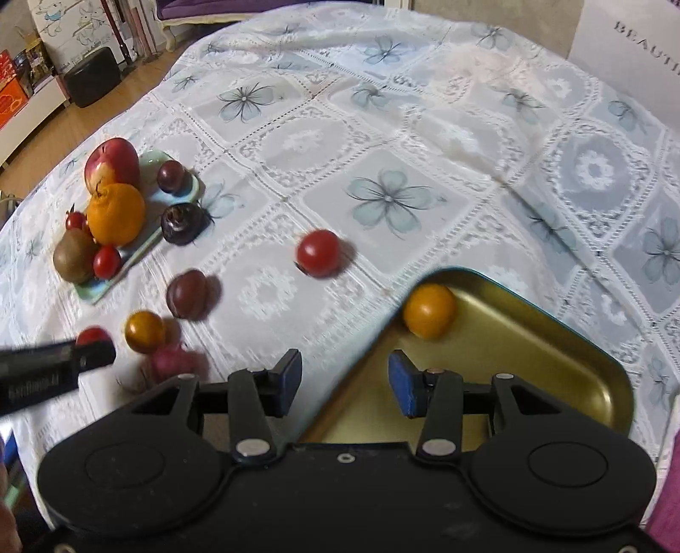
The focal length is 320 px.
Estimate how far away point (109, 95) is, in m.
1.363
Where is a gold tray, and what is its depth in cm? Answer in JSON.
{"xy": [499, 333], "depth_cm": 22.0}
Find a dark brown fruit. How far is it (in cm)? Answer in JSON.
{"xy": [187, 290], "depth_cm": 22.9}
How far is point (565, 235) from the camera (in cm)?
26.7
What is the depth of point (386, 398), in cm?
20.6
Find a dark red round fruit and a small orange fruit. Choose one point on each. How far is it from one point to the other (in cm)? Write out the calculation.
Dark red round fruit: pixel (317, 256), depth ≈ 23.3 cm
Small orange fruit: pixel (428, 315), depth ≈ 20.2 cm
Gap in the image plane ≈ 8.5 cm
Depth gap = 23.3 − 20.2 = 3.1 cm
Total distance = √(gap in the image plane² + depth gap²) = √(8.5² + 3.1²) = 9.0 cm
